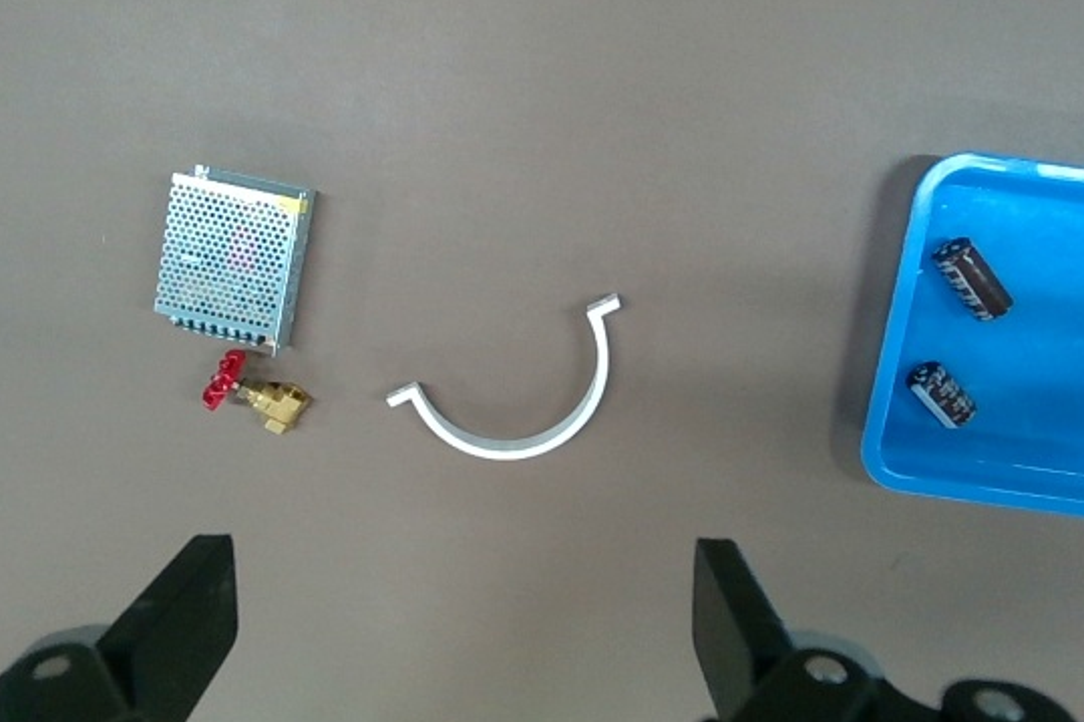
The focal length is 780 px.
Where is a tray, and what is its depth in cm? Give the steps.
Location: (1050, 369)
Opposite edges: (1003, 503), (1046, 164)
Apparent span = √((1046 − 1003)² + (503 − 164)²) = 342 px
True span ≈ 26.1 cm
Distance = focal length × true span / apparent span = 780 × 26.1 / 342 = 59.5 cm
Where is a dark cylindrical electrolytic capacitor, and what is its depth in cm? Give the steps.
Location: (960, 262)
Opposite edges: (945, 242), (999, 314)
Apparent span = √((999 − 945)² + (314 − 242)²) = 90 px
True span ≈ 6.7 cm
Distance = focal length × true span / apparent span = 780 × 6.7 / 90 = 58.1 cm
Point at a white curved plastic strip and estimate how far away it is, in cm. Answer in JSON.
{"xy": [503, 449], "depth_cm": 62.4}
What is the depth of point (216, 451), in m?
0.653
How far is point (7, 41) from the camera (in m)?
0.607
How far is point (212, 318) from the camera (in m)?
0.604
